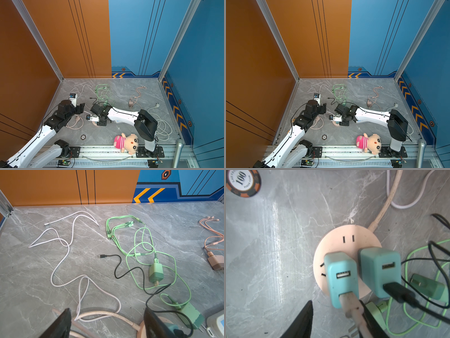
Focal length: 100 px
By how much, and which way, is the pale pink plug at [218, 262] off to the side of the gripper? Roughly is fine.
Close to 37cm right.
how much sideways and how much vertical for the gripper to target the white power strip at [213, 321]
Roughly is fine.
26cm right and 16cm down to line up with the white power strip at [213, 321].
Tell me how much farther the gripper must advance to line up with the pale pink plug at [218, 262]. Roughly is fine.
Something like 23cm.
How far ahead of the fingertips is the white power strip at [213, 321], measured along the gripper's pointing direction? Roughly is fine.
That'd be 9cm.
